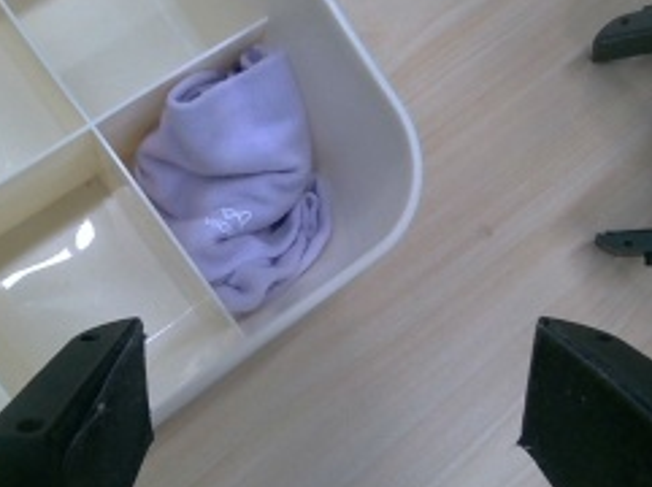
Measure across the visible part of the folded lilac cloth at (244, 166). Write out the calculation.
Actual span ~ 6.0 cm
Endpoints: (183, 78), (312, 262)
Span in pixels = sqrt((312 - 183)**2 + (262 - 78)**2) = 225 px
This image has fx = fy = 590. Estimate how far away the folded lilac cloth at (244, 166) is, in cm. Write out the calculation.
Distance from the camera = focal length * actual span / span in pixels = 590 * 6.0 / 225 = 15.7 cm
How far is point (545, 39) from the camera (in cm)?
24.5
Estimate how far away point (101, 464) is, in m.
0.078
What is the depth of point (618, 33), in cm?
23.0
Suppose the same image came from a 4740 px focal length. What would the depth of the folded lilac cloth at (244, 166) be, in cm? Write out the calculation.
Distance from the camera = focal length * actual span / span in pixels = 4740 * 6.0 / 225 = 126.4 cm
